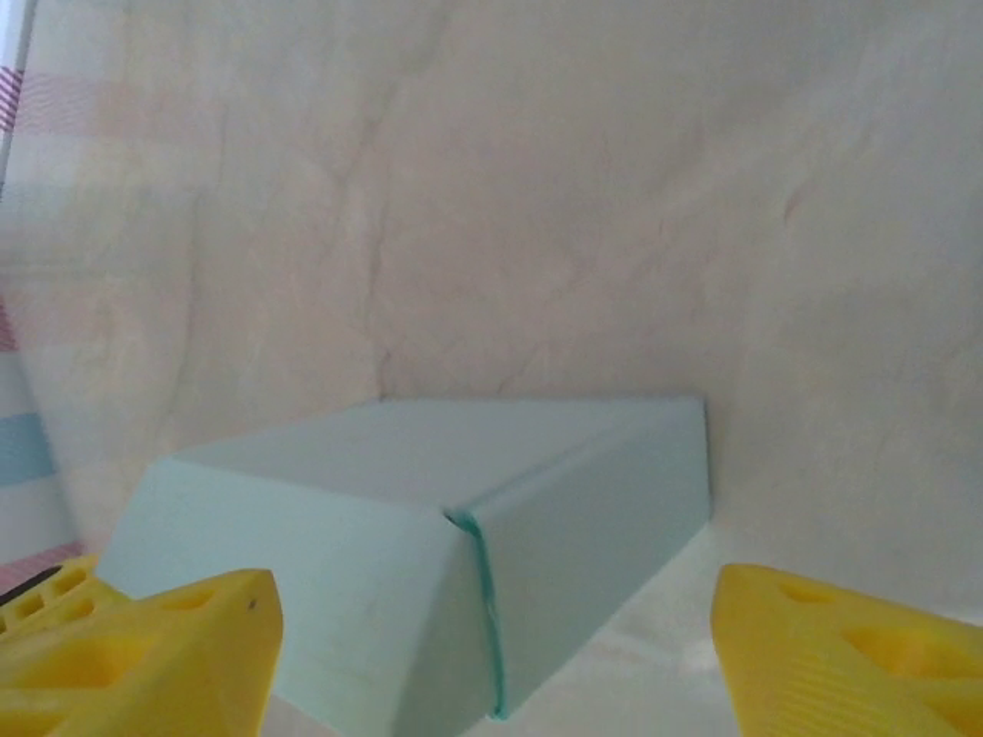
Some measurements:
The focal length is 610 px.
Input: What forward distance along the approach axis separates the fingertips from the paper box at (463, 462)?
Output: Around 5.1 cm.
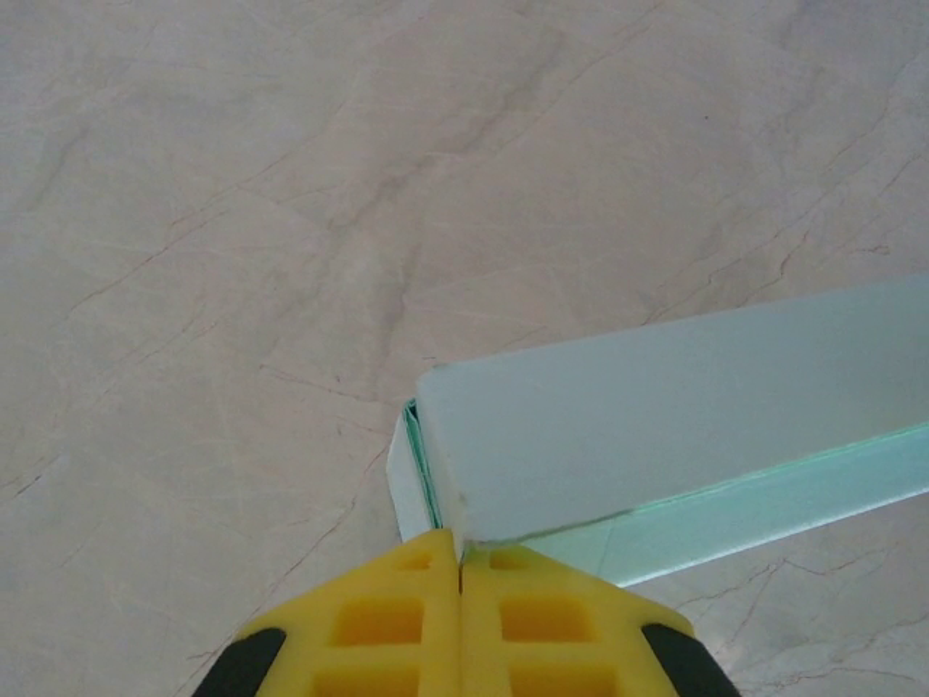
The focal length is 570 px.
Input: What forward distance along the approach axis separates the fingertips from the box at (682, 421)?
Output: Around 1.1 cm.
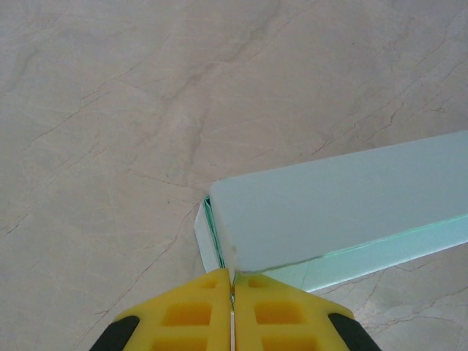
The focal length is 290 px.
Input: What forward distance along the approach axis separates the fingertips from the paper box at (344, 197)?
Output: Around 1.5 cm.
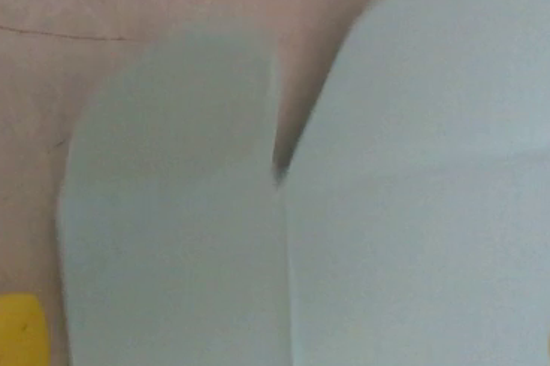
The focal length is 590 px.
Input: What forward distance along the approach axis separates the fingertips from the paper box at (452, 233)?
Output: Around 4.3 cm.
